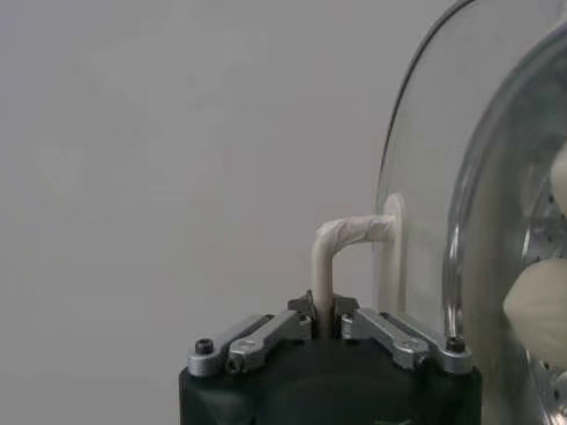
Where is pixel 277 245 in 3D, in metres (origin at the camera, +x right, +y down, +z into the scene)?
(-0.007, 0.046, 0.530)

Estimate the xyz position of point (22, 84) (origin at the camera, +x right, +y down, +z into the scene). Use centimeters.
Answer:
(-36.6, -17.9, 54.4)

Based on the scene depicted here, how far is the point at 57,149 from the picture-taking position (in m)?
0.543

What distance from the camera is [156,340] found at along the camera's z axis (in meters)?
0.536

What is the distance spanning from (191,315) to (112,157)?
0.808 ft

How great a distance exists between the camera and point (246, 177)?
53.0 cm

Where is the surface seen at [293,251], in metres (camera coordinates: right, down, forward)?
(0.015, 0.054, 0.529)

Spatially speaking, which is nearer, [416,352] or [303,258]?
[416,352]

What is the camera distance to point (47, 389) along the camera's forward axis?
0.539 metres

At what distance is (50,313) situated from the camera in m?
0.540

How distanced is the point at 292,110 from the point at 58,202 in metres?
0.353

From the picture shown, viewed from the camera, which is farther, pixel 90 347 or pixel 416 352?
pixel 90 347

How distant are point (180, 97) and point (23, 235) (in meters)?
0.293

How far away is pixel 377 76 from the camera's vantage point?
517mm

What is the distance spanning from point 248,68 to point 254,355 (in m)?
0.455

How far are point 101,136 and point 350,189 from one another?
0.356 metres

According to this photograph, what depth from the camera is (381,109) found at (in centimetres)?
51.7

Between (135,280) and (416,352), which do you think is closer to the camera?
(416,352)

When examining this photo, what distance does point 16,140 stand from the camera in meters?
0.545

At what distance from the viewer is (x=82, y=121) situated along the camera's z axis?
540 mm

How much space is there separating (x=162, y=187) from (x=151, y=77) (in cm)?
15.3
